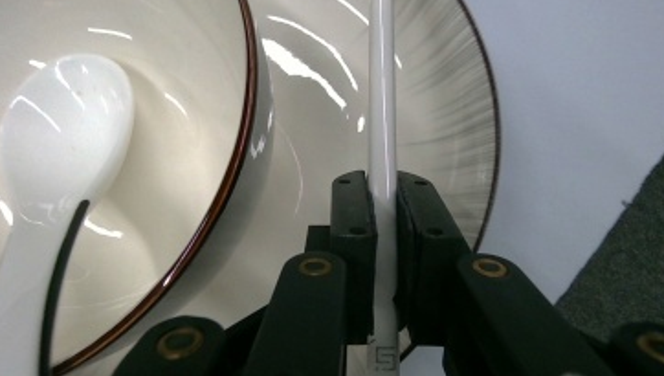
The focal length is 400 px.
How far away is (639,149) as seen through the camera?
148 mm

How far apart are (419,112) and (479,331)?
9.1cm

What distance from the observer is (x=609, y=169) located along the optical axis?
0.481 feet

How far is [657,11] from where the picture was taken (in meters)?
0.16

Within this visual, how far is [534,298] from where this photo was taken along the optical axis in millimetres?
62

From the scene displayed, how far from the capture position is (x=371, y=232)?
0.08 meters

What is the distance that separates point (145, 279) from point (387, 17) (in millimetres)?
116

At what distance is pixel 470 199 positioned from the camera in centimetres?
11.6

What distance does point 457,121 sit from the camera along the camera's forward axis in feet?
0.41

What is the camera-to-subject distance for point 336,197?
3.63 inches

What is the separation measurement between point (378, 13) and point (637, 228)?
0.92 metres

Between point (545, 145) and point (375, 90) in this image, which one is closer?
point (375, 90)

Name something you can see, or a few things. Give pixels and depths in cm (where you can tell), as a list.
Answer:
- grey-edged plate (433, 88): 13.4 cm
- white spoon (57, 127)
- white bowl (167, 61)
- thin white chopstick (382, 81): 10.2 cm

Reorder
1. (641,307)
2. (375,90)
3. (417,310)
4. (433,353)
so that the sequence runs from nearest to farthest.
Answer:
(417,310), (375,90), (433,353), (641,307)

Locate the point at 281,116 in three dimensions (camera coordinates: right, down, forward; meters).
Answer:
(-0.019, -0.027, 0.150)

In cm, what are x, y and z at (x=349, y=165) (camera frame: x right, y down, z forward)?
(0.6, -0.8, 14.3)

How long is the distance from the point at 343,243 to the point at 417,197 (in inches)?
0.92
